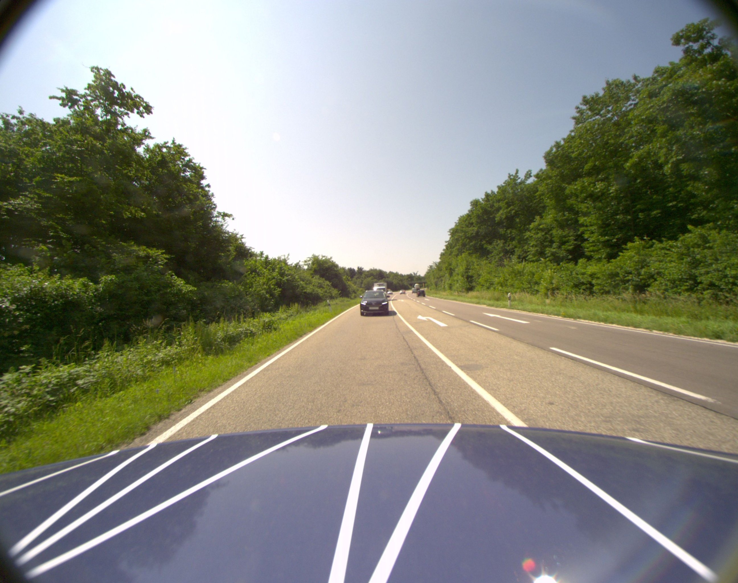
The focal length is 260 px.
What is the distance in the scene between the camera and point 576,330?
9.57 meters

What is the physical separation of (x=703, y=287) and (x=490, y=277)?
2480cm

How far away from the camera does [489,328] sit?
10805 millimetres

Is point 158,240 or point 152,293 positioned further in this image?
point 158,240

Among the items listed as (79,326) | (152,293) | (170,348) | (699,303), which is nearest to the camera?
(79,326)

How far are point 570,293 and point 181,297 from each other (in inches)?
902

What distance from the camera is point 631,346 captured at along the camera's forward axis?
694 centimetres

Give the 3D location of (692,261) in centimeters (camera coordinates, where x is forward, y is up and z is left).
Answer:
(1109, 140, -1379)

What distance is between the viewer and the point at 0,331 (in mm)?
5585

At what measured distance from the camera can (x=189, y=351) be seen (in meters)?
7.38

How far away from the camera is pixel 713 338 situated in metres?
6.80

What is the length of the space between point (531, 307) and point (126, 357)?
63.9 feet

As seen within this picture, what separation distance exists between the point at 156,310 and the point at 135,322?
928mm

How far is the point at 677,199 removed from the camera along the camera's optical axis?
71.3ft

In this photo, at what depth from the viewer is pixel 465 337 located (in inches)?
358

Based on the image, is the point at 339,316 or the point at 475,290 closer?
the point at 339,316

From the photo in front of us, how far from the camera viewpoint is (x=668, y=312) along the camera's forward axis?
9.88 m

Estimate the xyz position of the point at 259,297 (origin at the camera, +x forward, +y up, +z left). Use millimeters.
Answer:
(17700, -235, 7588)

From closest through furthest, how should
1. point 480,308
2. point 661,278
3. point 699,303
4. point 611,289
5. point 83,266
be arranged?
point 83,266, point 699,303, point 661,278, point 611,289, point 480,308

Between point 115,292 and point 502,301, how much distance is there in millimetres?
25580

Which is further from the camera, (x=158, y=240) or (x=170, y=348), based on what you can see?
(x=158, y=240)

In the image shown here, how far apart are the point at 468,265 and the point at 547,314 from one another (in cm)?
3307

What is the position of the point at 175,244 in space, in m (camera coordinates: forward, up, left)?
(16.20, 3.13, 12.18)
